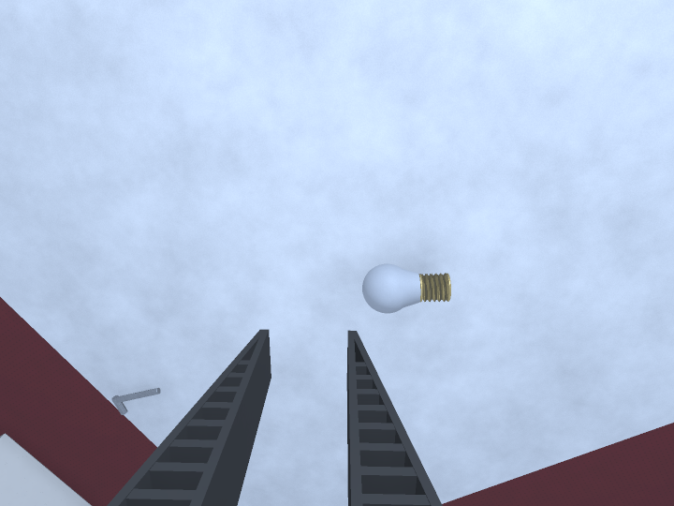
<question>Work out how far the bulb at column 402, row 288 is from the spot at column 222, row 116.</question>
<answer>8.2 in.</answer>
<question>How far is it from the hex key at column 132, row 396 over to the spot at column 342, row 205?</question>
<answer>12.8 in.</answer>
<question>In terms of depth, which comes first from the camera: the bulb at column 402, row 288 or the hex key at column 132, row 396?</question>
<answer>The bulb.</answer>
<question>What's the extra depth of the spot at column 578, row 353 beyond the spot at column 443, row 148?</question>
<answer>2.6 in.</answer>
<question>Estimate the distance from the camera to the spot at column 342, row 205.</question>
<answer>14.0 in.</answer>
<question>Is the spot at column 222, row 116 located more distant from the camera compared to the spot at column 466, row 449? (yes/no)</question>
<answer>No.</answer>
